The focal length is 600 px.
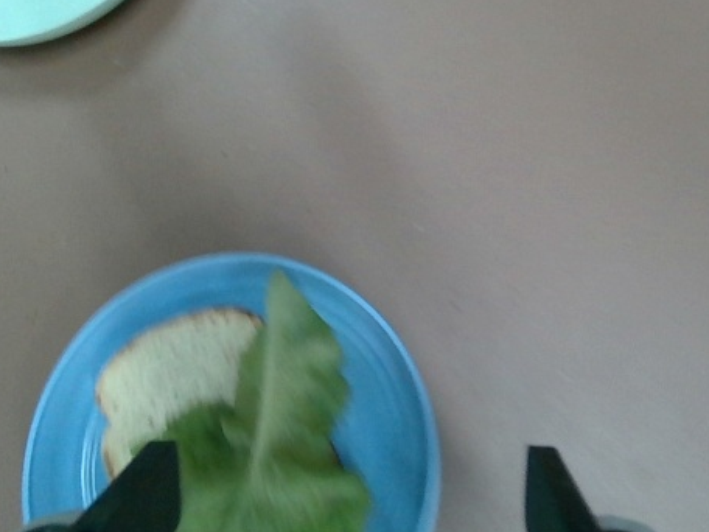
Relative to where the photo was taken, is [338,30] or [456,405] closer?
[456,405]

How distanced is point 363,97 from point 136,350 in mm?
184

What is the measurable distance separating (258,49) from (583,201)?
0.691 ft

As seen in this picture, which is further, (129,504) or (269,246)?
(269,246)

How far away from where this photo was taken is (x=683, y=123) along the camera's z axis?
319 millimetres

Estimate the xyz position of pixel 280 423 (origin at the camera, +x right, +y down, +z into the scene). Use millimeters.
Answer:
(-33, 72, 279)

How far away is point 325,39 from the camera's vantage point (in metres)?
0.358

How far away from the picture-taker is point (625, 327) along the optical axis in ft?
0.990

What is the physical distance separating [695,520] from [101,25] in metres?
0.433

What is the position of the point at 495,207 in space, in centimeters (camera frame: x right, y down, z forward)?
(7.7, -3.2, 32.4)

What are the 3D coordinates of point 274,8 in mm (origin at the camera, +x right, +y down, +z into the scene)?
(-49, -158, 367)

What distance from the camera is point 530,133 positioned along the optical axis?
33.0cm

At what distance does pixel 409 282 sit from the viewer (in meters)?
0.321

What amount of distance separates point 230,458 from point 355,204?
144 millimetres

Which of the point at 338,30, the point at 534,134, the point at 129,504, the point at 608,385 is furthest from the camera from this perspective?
the point at 338,30

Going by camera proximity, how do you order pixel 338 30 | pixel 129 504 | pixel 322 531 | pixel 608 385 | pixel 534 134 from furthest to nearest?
pixel 338 30
pixel 534 134
pixel 608 385
pixel 322 531
pixel 129 504

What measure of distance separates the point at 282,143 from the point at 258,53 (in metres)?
0.062

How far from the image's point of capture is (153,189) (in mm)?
352

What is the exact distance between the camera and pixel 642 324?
0.988ft

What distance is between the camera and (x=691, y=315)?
0.299 meters

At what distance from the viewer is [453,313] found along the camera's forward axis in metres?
0.315

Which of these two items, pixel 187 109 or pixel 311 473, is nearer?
pixel 311 473

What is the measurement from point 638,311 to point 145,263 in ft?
0.875
